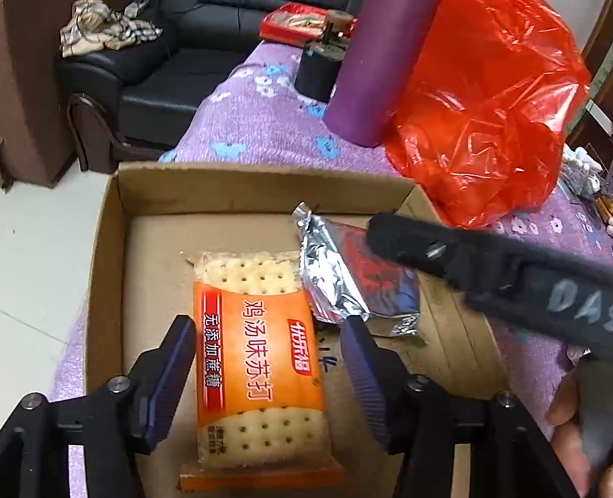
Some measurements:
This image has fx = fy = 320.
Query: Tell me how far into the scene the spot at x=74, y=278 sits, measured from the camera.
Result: Roughly 839 mm
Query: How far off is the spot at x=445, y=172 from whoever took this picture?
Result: Roughly 242 mm
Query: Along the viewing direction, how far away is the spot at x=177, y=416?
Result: Roughly 124 mm
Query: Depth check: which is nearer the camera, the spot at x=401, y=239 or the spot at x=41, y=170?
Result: The spot at x=401, y=239
